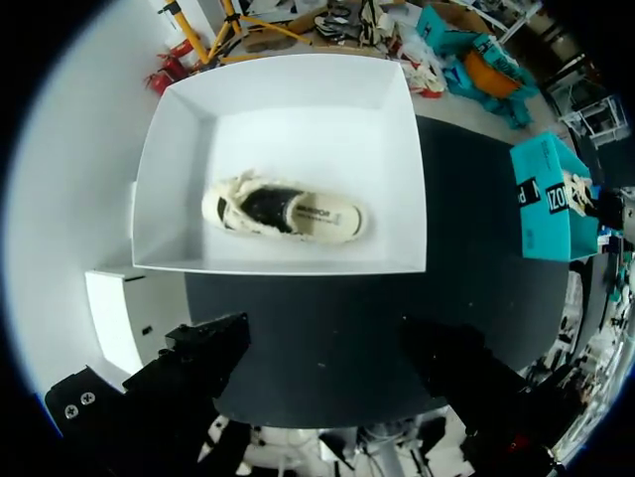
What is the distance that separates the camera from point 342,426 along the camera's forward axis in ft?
1.161

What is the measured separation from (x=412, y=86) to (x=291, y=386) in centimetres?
158.4

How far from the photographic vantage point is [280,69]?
0.232 metres

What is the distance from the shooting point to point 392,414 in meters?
0.356

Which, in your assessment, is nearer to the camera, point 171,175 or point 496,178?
point 171,175

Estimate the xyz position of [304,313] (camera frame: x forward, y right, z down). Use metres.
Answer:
(0.345, -0.039, 0.115)

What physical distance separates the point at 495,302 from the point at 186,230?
2.222 feet

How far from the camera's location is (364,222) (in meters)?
0.308

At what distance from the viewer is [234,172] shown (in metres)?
0.336

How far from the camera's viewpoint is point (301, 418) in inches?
13.81

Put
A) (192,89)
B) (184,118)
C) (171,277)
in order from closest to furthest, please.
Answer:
1. (192,89)
2. (184,118)
3. (171,277)

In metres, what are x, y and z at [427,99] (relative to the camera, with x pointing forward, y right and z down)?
(1.093, 0.710, -1.039)

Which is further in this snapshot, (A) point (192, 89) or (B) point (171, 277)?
(B) point (171, 277)

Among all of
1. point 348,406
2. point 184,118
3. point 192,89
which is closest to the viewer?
point 192,89

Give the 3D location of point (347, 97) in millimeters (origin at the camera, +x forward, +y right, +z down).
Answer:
(310, 37, -269)

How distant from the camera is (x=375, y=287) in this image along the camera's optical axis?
0.348 meters

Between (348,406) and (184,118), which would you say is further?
(348,406)

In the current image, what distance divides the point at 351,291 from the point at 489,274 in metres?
0.315

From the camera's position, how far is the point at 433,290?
1.154ft

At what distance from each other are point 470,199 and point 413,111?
249mm

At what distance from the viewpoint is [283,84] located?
27.1cm

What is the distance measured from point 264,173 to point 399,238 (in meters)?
0.246

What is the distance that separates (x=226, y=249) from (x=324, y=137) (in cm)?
26.3
